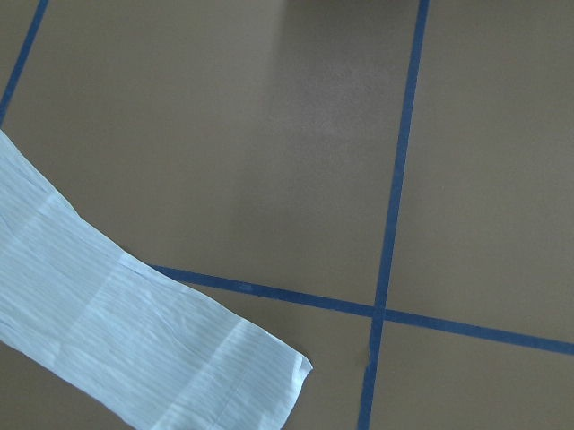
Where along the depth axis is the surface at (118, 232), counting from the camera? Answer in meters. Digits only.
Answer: 0.388
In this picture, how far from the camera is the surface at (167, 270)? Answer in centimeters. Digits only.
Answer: 38.0
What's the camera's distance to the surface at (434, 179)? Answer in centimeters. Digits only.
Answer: 39.3
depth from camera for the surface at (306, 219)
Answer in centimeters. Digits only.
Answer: 38.7
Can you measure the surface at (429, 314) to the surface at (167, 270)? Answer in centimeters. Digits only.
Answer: 23.9
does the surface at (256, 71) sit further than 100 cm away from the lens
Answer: No
